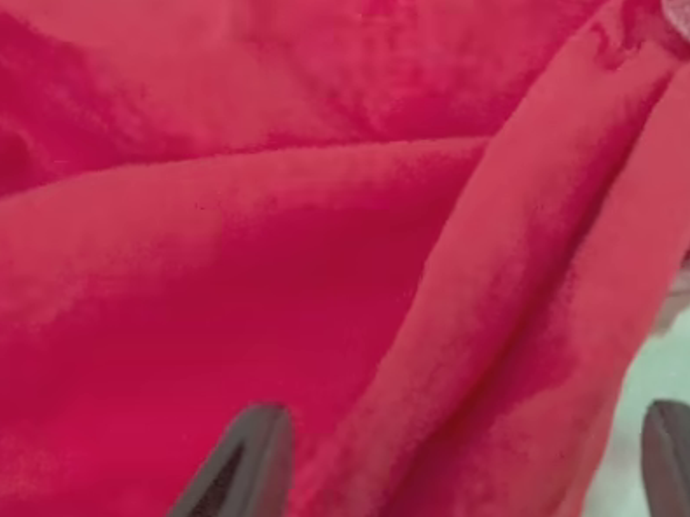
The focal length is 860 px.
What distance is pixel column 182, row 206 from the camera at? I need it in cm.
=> 13.6 cm from the camera.
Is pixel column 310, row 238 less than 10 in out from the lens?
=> yes
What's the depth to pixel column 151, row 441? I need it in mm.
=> I'd estimate 142 mm.
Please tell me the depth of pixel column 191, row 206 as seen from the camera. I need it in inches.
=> About 5.3 in from the camera.
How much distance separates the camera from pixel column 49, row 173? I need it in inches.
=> 6.1 in or so.
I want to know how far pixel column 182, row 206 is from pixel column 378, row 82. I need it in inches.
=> Approximately 1.5 in.
